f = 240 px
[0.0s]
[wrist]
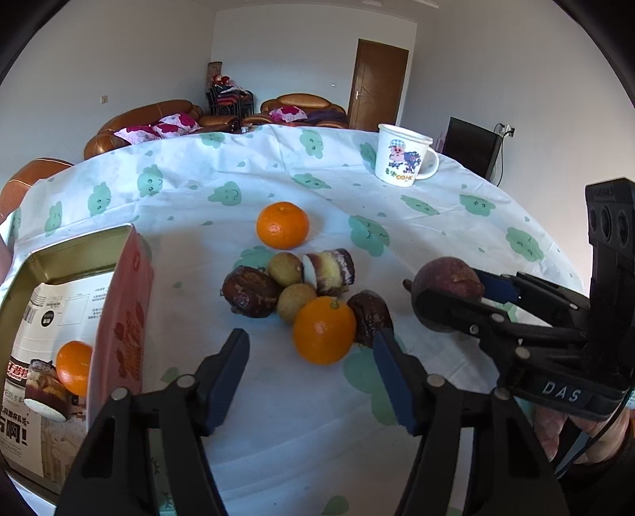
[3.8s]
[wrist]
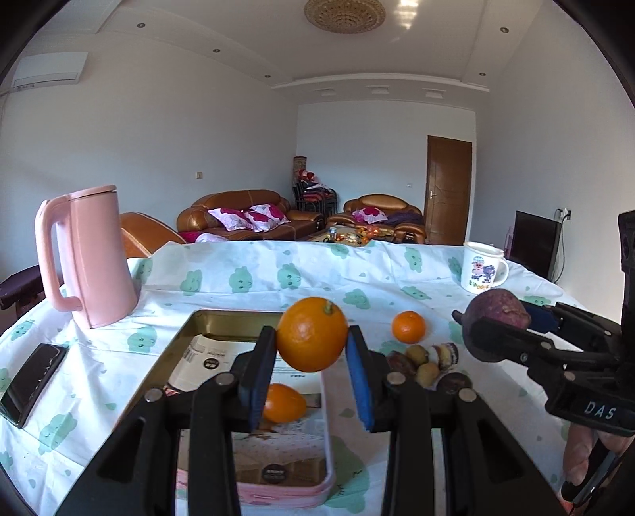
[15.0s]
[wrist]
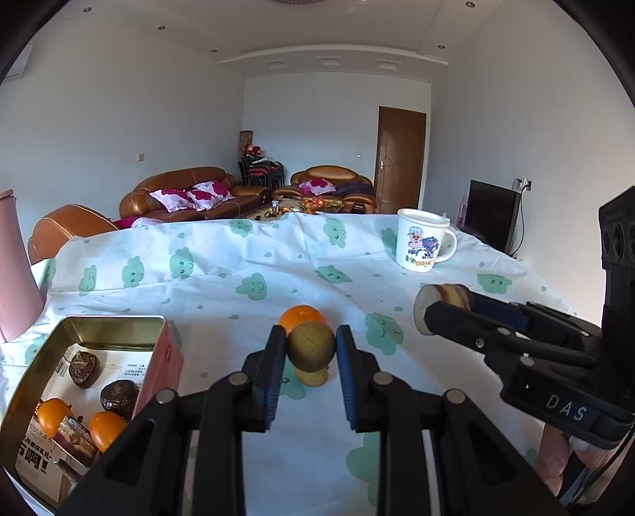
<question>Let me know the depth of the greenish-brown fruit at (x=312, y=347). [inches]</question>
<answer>4.3in or so.</answer>
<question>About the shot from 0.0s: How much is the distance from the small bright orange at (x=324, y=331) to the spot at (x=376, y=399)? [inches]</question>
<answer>2.1in</answer>
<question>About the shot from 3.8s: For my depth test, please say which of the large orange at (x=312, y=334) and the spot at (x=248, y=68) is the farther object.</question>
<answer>It's the spot at (x=248, y=68).</answer>
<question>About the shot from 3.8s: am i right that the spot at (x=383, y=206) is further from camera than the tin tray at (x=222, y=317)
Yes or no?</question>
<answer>yes</answer>
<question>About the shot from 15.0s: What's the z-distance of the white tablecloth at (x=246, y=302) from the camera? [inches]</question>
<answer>It's 11.9in away.</answer>
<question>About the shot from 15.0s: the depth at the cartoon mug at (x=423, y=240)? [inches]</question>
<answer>About 14.9in.</answer>
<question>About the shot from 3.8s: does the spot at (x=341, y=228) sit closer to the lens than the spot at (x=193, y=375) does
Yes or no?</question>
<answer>no</answer>
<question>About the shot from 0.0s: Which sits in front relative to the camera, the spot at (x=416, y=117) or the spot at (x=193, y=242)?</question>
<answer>The spot at (x=193, y=242) is nearer.</answer>
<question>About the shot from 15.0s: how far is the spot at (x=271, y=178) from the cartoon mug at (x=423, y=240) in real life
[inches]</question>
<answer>I get 156.9in.</answer>
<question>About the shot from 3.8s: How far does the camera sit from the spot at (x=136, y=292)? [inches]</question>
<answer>The spot at (x=136, y=292) sits about 14.8in away.</answer>
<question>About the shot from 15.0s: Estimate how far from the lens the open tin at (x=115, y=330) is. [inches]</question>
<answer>It's 7.2in away.</answer>
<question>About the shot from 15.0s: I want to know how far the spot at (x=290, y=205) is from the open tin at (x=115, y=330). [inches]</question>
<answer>Somewhere around 91.6in.</answer>
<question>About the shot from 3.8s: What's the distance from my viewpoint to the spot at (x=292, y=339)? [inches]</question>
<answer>It's 4.2in away.</answer>
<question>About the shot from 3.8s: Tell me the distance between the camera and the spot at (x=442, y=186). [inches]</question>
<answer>The camera is 147.6in from the spot at (x=442, y=186).</answer>
